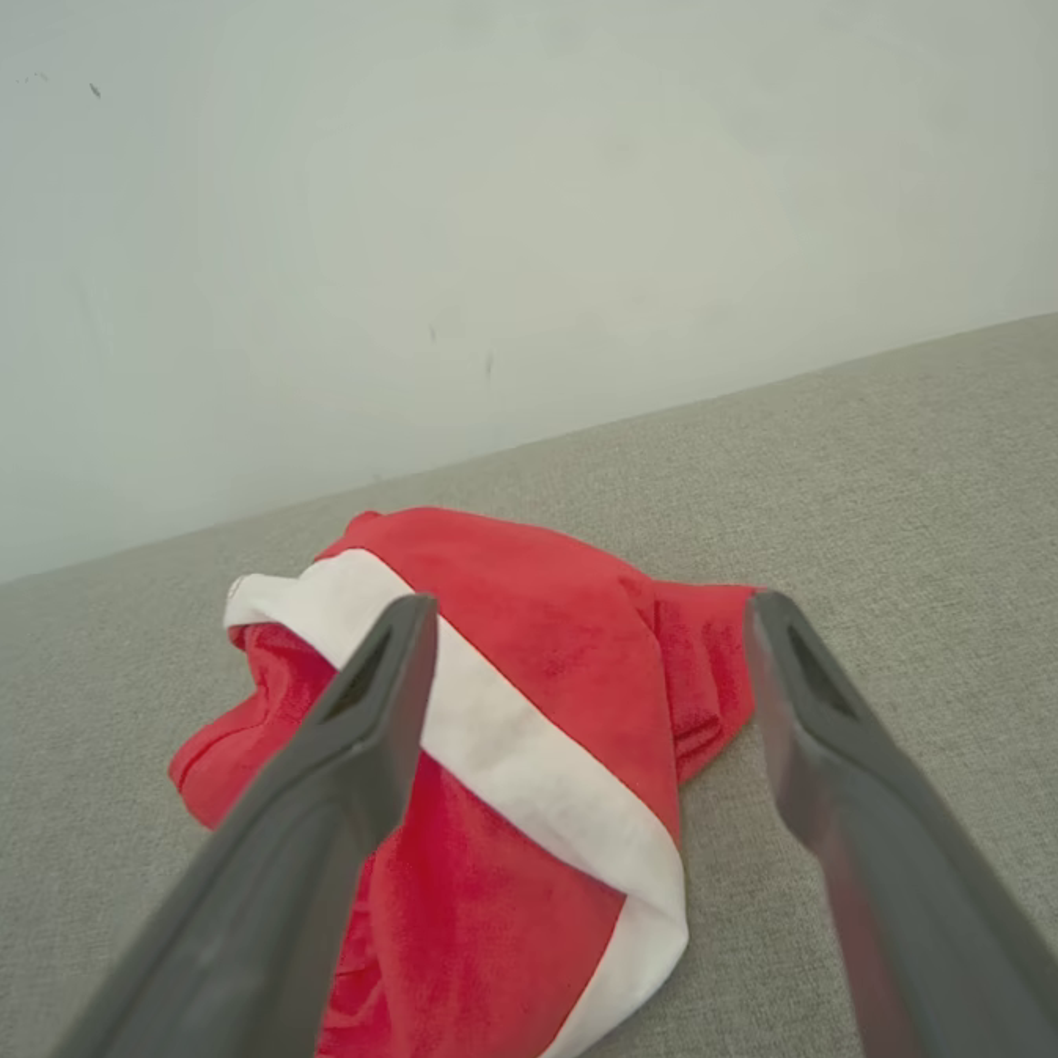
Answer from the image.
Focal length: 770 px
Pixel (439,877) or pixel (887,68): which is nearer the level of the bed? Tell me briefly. The one that's lower is pixel (439,877).
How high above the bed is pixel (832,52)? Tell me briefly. Relative to the bed, the height of pixel (832,52) is 120 mm.
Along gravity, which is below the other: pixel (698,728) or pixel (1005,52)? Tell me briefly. The one that's lower is pixel (698,728).
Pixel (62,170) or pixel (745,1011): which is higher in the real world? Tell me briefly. Of pixel (62,170) and pixel (745,1011), pixel (62,170) is higher.
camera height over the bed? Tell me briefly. The lens's height over the bed is 211 mm.
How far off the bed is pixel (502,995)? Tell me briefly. Measured up from the bed, pixel (502,995) is at 31 mm.
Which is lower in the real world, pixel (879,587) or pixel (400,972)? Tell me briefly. The one that's lower is pixel (879,587).
